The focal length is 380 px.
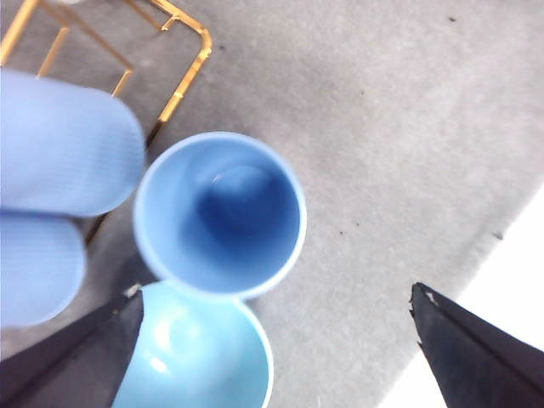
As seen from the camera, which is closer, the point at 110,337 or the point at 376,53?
the point at 110,337

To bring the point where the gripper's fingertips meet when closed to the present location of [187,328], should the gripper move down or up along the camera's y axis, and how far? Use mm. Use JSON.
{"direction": "down", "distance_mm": 67}

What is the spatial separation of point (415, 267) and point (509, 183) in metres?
0.09

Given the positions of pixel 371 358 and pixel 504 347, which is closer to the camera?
pixel 504 347

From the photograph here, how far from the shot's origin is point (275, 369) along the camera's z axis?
1.011ft

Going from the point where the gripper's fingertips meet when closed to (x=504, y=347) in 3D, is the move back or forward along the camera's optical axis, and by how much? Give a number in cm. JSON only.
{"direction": "back", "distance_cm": 4.1}

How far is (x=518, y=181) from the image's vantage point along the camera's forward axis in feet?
0.95

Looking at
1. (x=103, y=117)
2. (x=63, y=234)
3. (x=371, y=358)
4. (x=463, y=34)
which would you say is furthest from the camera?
(x=371, y=358)

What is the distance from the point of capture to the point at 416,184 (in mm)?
292

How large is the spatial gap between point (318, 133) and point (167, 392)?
0.23 metres

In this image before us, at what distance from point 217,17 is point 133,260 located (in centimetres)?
19.5

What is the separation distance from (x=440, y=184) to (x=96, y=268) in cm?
27.4

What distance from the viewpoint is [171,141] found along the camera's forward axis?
296 millimetres

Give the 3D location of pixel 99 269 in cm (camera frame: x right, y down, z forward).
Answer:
(-14.1, 5.2, 30.6)

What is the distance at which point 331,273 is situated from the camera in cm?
30.0

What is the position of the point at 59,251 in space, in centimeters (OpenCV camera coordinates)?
(-13.5, 2.9, 24.0)

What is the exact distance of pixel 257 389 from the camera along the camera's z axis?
0.26 metres

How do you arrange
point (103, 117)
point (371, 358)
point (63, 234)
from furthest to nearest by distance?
point (371, 358) → point (63, 234) → point (103, 117)

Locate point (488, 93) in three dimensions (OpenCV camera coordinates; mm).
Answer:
(154, -81, 284)

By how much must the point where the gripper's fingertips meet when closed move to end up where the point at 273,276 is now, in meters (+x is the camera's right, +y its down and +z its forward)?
(-0.004, 0.008, 0.080)

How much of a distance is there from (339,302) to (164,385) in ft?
0.48

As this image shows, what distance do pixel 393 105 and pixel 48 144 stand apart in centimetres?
22.5

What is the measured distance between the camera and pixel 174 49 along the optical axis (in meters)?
0.29

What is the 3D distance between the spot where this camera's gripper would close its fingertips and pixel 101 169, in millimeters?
146

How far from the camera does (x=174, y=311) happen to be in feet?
0.97

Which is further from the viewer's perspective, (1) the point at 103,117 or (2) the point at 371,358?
(2) the point at 371,358

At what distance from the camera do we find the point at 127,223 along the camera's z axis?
302mm
